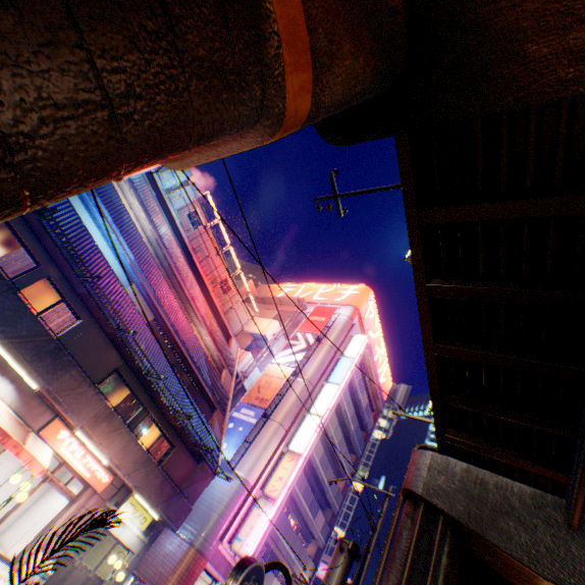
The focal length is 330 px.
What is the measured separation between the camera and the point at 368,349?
36.0m

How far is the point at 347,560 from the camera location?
1224 cm

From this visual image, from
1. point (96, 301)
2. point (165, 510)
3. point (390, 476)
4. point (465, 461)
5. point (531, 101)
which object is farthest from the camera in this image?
point (390, 476)

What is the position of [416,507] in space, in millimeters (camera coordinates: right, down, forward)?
(3663, 6361, 9624)

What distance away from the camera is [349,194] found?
7.32 m

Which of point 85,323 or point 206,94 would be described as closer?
point 206,94

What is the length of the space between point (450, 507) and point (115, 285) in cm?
1431

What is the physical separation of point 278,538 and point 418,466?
1959cm

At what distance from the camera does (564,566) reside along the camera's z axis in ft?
24.1

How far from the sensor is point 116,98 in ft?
3.98

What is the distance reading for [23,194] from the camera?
1.06 metres

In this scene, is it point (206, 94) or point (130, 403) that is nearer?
point (206, 94)

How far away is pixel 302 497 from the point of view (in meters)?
26.5

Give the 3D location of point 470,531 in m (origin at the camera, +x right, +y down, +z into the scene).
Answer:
(4.62, 6.22, 8.47)

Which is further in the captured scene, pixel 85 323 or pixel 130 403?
pixel 130 403

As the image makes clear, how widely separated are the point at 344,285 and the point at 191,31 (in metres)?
37.9

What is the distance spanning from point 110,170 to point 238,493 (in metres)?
23.9

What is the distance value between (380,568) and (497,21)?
38.9 ft

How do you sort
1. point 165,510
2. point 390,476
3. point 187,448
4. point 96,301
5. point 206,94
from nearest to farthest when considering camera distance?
point 206,94 < point 96,301 < point 165,510 < point 187,448 < point 390,476

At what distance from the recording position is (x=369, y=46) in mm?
2914

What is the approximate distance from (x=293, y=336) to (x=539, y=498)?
24.0 meters

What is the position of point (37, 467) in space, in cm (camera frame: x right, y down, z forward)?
(-905, 622, 1127)

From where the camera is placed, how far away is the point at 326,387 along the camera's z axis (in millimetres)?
28277
